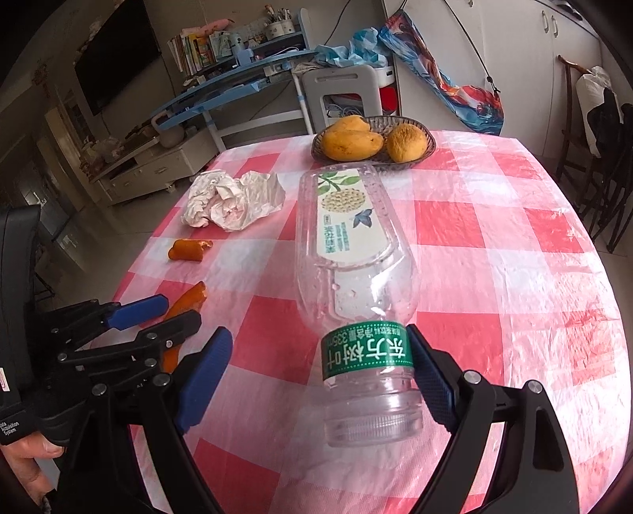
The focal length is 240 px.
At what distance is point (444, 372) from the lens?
72mm

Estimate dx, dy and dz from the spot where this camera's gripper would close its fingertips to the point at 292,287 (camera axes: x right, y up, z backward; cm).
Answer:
(-1.8, 2.1, -4.0)

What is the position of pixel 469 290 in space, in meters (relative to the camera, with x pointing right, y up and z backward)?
(0.098, -0.016, -0.134)

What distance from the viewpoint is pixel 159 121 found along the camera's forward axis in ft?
3.36

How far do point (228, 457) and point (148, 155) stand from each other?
1787 mm

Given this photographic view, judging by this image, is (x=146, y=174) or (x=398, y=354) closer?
(x=398, y=354)

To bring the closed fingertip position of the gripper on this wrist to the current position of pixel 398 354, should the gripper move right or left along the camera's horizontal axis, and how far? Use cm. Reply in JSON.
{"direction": "right", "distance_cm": 3.1}

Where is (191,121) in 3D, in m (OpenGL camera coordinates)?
(-0.815, 0.935, -1.227)

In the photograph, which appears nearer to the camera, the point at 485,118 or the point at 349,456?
the point at 349,456

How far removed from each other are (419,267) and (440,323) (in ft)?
0.14

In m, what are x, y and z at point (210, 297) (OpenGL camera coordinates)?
(-0.084, -0.025, -0.179)

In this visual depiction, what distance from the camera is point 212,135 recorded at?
1.20 m

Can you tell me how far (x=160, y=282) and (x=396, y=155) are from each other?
0.27 m

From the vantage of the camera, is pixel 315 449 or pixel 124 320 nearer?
pixel 315 449

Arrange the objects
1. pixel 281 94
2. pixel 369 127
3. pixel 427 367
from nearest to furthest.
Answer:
pixel 427 367
pixel 369 127
pixel 281 94

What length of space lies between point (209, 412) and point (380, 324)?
0.386 feet

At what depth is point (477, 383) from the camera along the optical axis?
62 millimetres

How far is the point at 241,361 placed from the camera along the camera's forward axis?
0.461ft

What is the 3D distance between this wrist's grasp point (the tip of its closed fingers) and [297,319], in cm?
2.7

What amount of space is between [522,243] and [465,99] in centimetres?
94.8

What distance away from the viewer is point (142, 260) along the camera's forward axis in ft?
0.77

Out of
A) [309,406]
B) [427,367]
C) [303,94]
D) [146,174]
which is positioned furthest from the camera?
[146,174]

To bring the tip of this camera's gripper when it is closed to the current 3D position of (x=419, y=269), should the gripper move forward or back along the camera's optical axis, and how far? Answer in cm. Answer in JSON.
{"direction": "forward", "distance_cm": 2.5}

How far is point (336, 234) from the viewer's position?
115 mm

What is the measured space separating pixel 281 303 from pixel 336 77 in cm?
102.0

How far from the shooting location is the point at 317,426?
107 mm

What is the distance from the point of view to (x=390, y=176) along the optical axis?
0.747 ft
